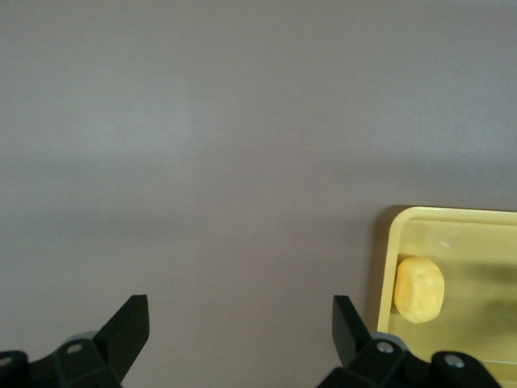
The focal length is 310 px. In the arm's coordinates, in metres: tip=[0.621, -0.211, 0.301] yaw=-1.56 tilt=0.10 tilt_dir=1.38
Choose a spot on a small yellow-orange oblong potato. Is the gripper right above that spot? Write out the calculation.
Small yellow-orange oblong potato: at (418, 294)
Spot straight below the gripper: (274, 225)
Gap right in the image: about 0.197 m
Gap up in the image: about -0.091 m
Image right, in the arm's axes = (cos(yaw), sin(yaw)) = (cos(-1.56), sin(-1.56)) = (0.011, -1.000)
Image up, in the arm's axes = (-sin(yaw), cos(yaw)) = (1.000, 0.011)
Move = gap right * image right + gap up * image up = 0.197 * (0.011, -1.000) + (-0.091) * (1.000, 0.011) = (-0.089, -0.198) m
Target = tip + move = (0.621, -0.211) + (-0.089, -0.198) = (0.532, -0.409) m
Length of the move = sqrt((-0.089)^2 + (-0.198)^2) = 0.217 m
Lined up (within 0.02 m)? 0.217 >= 0.02, so no
